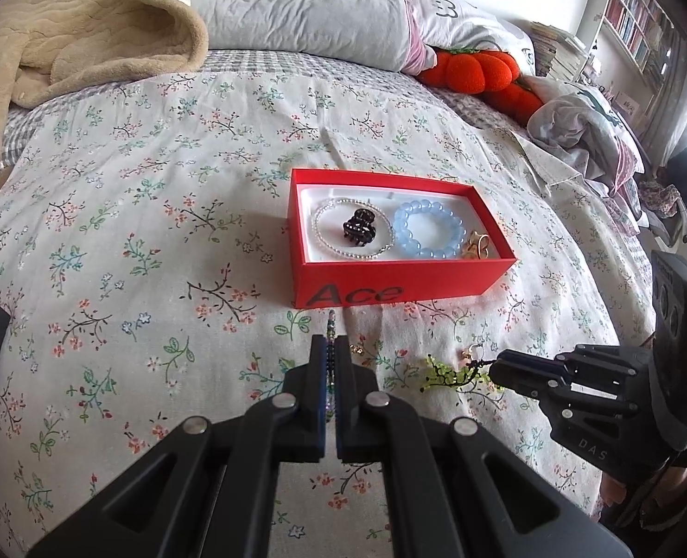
Operator: So how far away from us is the spot at pixel 230,275 in this picture? Reply in plain English.
Robot: Around 7.9 inches.
Operator: Does the gap between the lens and the spot at pixel 174,232 exceed 4 inches? (yes/no)
Robot: yes
Operator: Is the spot at pixel 527,215 at less than 20 inches from the camera? (yes/no)
Robot: yes
Operator: How far does the camera sit from the spot at pixel 246,280? Reply in plain English.
Robot: Depth: 8.0 inches.
Operator: the depth at the spot at pixel 399,288? Reply in plain English.
Robot: Looks like 8.1 inches.
Operator: How far does the spot at pixel 213,320 lie from the point of view of this shot? Reply in plain English.
Robot: The spot at pixel 213,320 sits about 7.0 inches away.
